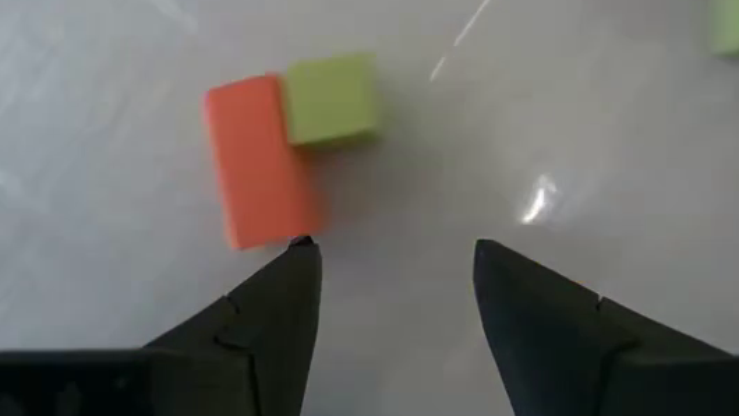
Prompt: If the orange block at x=258, y=165 were pushed a little toward the right edge of the frame, would it get farther from the centre?
Response: No

Prompt: A scanner reads this picture one horizontal line at a time, beginning with the bottom line. Which of the orange block at x=258, y=165 or the light green block at x=329, y=101 does it reach first?
Response: The orange block

Prompt: Suppose the photo fades out column by column, beginning on the right. Is the orange block at x=258, y=165 gone before the middle of the picture?
Response: No

Prompt: Ranking the objects by how close they appear to the image's bottom edge, closest first, does the orange block at x=258, y=165 rank above the light green block at x=329, y=101?
Response: Yes

